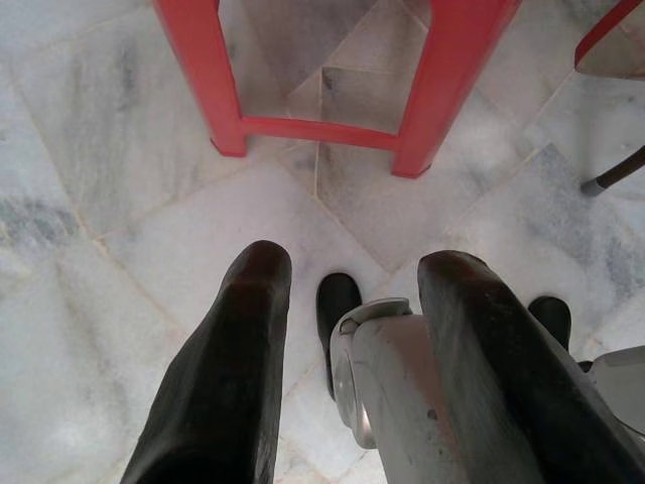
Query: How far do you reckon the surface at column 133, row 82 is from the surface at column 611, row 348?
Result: Approx. 868 millimetres
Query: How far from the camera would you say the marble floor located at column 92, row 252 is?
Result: Approx. 639 millimetres
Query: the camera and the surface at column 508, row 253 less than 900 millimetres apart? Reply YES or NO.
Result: YES
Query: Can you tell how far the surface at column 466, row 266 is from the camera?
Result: Approx. 87 millimetres
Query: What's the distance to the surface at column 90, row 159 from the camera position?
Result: Approx. 648 millimetres
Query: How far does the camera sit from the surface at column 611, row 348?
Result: Approx. 637 millimetres
